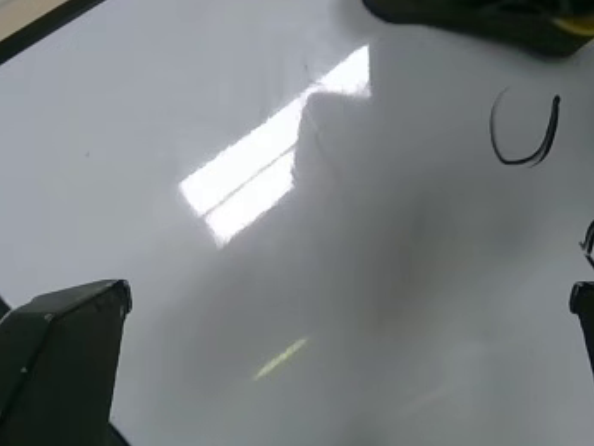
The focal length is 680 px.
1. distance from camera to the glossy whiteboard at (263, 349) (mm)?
About 159 mm.
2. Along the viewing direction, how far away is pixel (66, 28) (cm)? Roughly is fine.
It's roughly 16 cm from the lens.
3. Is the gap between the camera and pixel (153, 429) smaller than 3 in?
no
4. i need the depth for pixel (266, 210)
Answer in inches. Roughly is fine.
Maybe 7 in.
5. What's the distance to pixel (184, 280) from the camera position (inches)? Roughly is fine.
About 6 in from the camera.
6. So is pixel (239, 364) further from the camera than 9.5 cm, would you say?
yes
